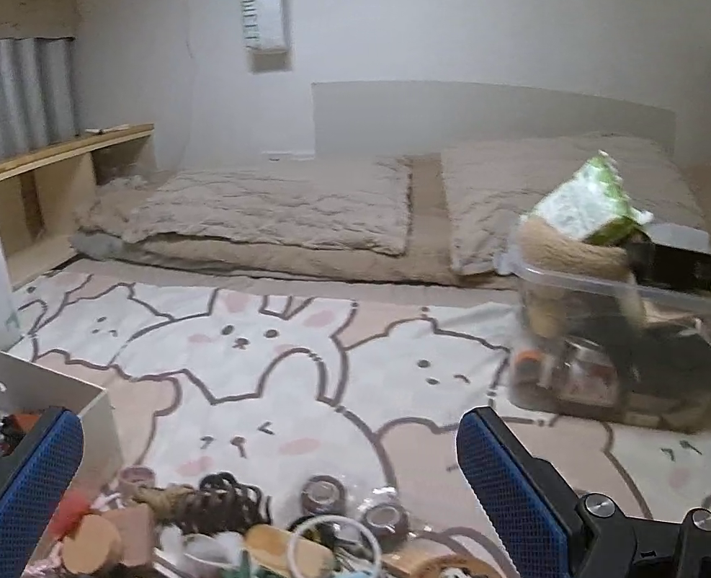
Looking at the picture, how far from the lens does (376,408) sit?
57.5 centimetres

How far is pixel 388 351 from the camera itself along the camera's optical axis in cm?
69.1

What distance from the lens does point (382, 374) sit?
0.641 m

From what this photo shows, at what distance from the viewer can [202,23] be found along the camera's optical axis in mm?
1149

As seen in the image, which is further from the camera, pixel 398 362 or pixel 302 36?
pixel 302 36

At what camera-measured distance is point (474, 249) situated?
903mm

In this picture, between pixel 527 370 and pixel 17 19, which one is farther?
pixel 17 19

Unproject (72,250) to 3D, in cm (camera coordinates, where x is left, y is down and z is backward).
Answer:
(75.2, -10.4, -101.5)

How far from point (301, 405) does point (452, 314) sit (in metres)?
0.326

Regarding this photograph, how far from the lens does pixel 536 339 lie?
0.574 meters

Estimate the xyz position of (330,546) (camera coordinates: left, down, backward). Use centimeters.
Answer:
(1.4, 23.3, -35.5)

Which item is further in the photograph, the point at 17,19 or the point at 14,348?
the point at 17,19

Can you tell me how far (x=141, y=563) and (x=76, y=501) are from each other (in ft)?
0.390

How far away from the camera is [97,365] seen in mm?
628

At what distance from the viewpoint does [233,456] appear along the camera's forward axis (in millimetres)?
489

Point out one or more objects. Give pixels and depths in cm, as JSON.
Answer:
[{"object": "tangled clutter", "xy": [268, 564], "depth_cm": 32.3}]

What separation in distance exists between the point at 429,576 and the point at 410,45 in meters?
1.227

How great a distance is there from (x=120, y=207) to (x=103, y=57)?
2.238 ft
